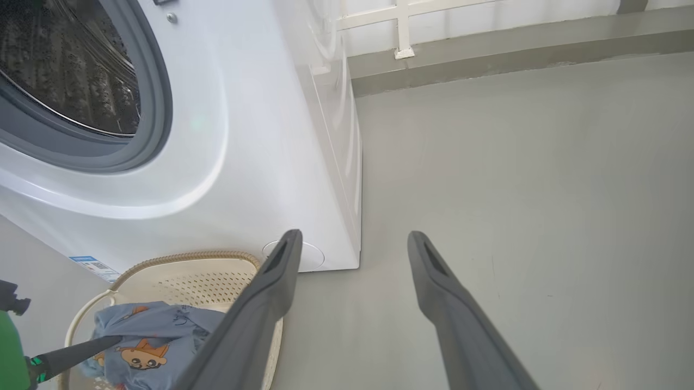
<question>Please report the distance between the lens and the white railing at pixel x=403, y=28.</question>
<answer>80.3 cm</answer>
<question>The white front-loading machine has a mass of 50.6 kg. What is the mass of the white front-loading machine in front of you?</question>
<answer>50.6 kg</answer>
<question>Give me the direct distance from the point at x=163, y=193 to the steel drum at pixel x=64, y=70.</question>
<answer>33.3 cm</answer>
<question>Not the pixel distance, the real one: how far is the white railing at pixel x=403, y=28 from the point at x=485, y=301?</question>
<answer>78.5 cm</answer>
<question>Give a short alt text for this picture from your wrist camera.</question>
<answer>Laundry basket beside a white washing machine</answer>
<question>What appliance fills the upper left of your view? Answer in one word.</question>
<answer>Washer</answer>
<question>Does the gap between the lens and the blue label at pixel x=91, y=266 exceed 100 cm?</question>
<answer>no</answer>
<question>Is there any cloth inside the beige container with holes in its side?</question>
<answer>Yes, there is blue cloth with a cartoon print in it.</answer>
